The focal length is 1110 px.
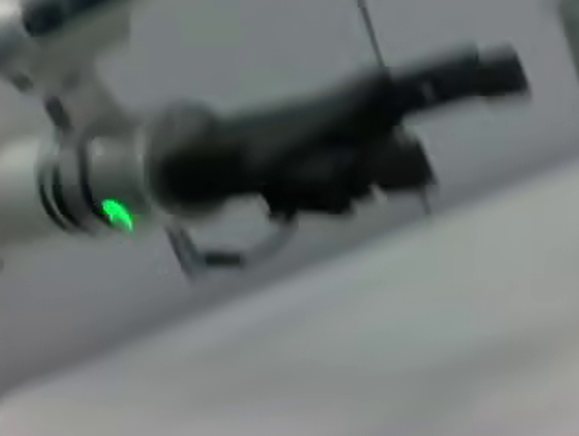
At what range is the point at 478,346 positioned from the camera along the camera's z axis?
69.2 centimetres

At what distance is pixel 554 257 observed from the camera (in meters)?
0.790

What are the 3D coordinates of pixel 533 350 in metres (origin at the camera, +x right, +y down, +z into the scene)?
(0.142, 0.076, 0.663)

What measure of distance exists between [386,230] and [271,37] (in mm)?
198

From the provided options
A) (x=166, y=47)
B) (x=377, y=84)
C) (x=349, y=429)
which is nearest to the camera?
(x=377, y=84)

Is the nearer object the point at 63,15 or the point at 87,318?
the point at 63,15

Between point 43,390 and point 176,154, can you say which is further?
point 43,390

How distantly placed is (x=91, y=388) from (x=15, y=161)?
0.949 feet

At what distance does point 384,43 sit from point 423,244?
0.173m

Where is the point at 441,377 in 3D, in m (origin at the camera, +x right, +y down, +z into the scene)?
(0.089, 0.093, 0.666)

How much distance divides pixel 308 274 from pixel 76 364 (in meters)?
0.205

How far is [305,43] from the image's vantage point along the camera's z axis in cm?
92.3

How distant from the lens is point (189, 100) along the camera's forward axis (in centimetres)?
91.4

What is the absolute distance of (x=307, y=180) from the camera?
0.511 meters

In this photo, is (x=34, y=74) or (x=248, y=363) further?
(x=248, y=363)

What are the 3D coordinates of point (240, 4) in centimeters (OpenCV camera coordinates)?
(-4.0, -17.4, 90.4)

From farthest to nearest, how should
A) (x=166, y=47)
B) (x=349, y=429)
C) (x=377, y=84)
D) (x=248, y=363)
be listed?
(x=166, y=47) → (x=248, y=363) → (x=349, y=429) → (x=377, y=84)

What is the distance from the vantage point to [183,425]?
2.355 ft

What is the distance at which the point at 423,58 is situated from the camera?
94.2 cm

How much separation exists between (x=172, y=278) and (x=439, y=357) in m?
0.304

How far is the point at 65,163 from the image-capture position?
1.881ft

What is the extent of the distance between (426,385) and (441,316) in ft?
0.324

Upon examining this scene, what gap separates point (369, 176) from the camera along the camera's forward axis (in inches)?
20.18
